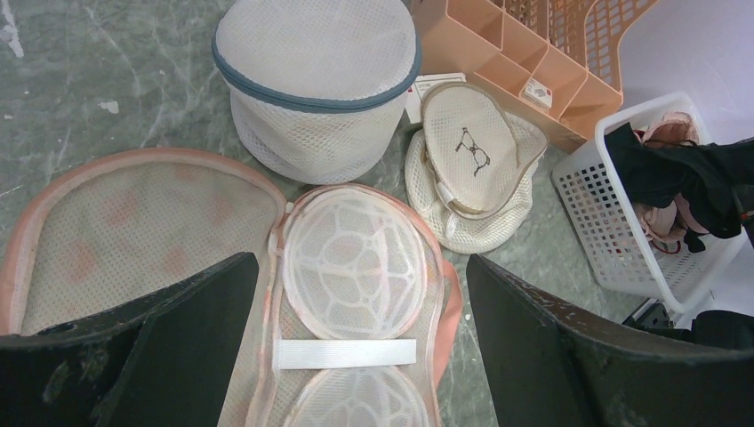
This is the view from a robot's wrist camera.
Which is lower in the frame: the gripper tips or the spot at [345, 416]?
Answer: The spot at [345, 416]
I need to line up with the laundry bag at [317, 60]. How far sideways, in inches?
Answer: 1.6 in left
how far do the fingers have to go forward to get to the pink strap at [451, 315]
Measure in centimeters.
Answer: ~9.6 cm
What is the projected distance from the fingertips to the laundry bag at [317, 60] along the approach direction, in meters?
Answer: ~0.202 m
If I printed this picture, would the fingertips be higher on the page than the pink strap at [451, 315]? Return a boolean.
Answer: True
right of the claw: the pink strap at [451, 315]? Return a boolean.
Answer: True
